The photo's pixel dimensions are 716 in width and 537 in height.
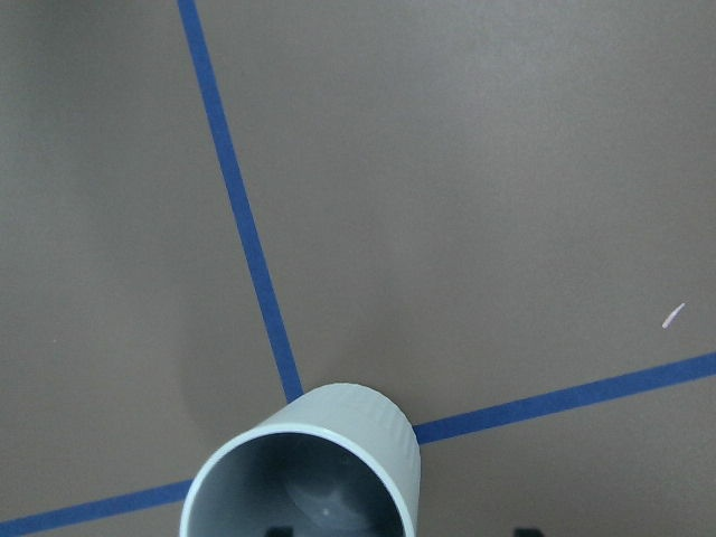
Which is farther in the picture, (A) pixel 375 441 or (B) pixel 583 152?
(B) pixel 583 152

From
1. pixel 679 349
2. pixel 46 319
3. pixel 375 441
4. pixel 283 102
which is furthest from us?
pixel 46 319

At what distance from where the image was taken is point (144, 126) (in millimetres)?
292

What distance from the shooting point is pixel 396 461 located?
0.616 ft

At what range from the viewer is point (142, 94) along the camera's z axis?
293 mm

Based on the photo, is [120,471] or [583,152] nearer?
[583,152]

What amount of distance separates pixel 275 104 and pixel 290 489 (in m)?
0.20

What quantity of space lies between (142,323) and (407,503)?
0.616ft

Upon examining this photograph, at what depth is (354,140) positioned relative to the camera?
272mm

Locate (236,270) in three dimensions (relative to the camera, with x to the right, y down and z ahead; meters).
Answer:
(-0.067, 0.002, 0.281)

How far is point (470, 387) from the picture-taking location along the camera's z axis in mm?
258

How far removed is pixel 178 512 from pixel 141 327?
0.340ft

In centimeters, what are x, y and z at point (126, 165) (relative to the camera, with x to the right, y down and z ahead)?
(-13.2, -5.8, 29.3)

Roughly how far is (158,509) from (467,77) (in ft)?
0.93

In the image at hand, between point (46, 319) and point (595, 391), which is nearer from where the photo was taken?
point (595, 391)

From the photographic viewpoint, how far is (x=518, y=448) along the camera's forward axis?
0.832 feet

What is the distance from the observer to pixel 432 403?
0.26 meters

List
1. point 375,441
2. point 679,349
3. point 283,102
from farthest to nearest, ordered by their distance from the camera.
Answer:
point 283,102 → point 679,349 → point 375,441

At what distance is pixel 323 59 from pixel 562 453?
0.767 feet

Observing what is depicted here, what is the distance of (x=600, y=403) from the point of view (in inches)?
9.76

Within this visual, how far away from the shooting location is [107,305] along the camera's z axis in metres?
0.29

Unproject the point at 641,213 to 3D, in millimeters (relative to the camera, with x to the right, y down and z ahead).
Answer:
(135, -26, 248)

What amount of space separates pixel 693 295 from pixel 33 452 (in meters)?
0.36
